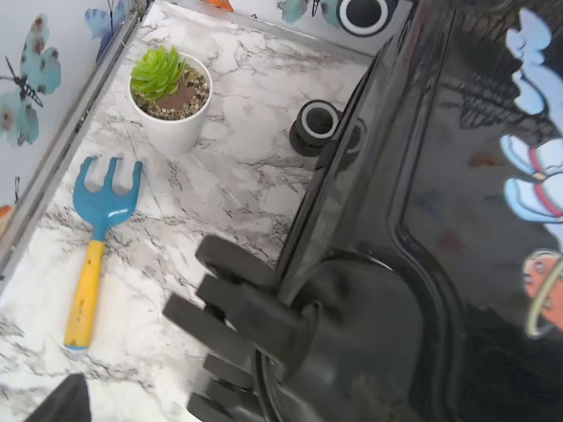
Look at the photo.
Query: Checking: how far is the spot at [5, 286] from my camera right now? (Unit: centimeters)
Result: ~32.5 centimeters.
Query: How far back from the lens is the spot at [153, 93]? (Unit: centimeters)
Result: ~35.1 centimeters.
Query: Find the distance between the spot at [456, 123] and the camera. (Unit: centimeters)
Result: ~21.1 centimeters.
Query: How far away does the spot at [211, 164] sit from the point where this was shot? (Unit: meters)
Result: ~0.430 meters.
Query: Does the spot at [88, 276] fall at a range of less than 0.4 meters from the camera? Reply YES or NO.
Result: YES.
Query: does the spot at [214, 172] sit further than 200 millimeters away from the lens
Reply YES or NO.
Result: YES.
